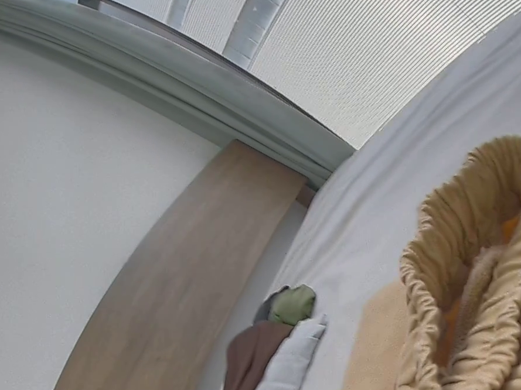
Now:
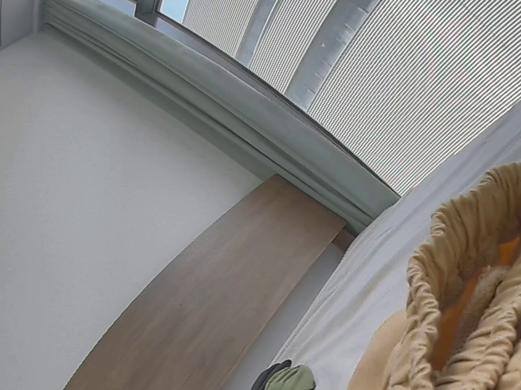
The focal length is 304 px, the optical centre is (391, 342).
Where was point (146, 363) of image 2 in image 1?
[141, 328]
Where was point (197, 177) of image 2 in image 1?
[158, 151]
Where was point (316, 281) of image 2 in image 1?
[286, 234]
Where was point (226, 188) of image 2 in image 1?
[189, 158]
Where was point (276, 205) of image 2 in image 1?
[239, 168]
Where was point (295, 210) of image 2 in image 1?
[257, 171]
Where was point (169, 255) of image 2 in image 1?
[144, 227]
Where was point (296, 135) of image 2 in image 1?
[253, 99]
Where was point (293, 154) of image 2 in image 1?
[251, 118]
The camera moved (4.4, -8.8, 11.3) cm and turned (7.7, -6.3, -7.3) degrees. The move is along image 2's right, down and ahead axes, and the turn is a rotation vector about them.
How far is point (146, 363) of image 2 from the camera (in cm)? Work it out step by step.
Match in image 1: (141, 328)
Lens distortion: too large to triangulate
Depth: about 73.5 cm
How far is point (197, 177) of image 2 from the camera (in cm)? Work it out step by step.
Match in image 1: (158, 151)
Lens distortion: too large to triangulate
Depth: about 102.6 cm
